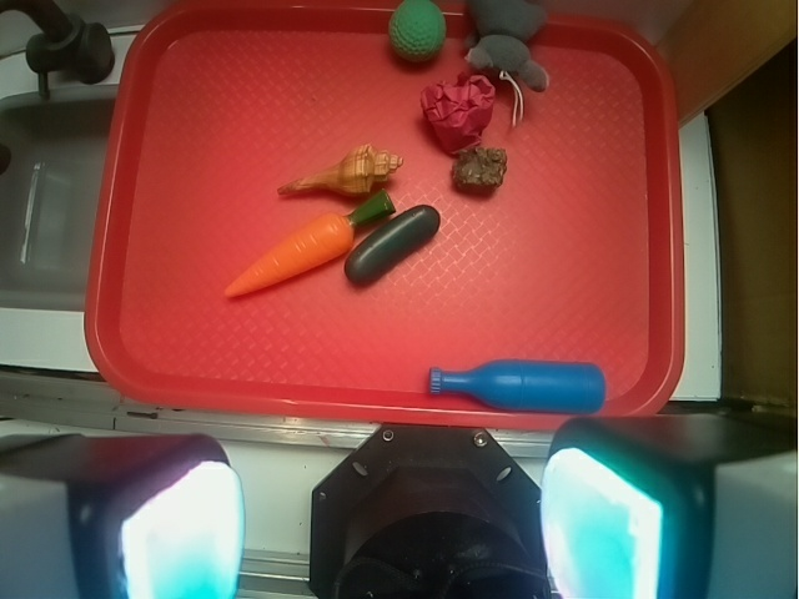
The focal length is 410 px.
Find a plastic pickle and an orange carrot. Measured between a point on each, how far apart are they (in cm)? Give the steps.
Plastic pickle: pixel (393, 245), depth ≈ 26.9 cm
Orange carrot: pixel (301, 253), depth ≈ 26.6 cm
Gap in the image plane ≈ 6.0 cm
Depth gap = 26.9 − 26.6 = 0.3 cm
Straight-line distance = √(gap in the image plane² + depth gap²) = √(6.0² + 0.3²) = 6.0 cm
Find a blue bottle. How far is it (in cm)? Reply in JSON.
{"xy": [524, 386], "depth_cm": 25.5}
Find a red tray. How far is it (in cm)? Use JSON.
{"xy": [649, 225], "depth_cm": 28.6}
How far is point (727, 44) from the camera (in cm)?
23.4
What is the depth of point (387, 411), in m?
0.264
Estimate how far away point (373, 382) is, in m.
0.279
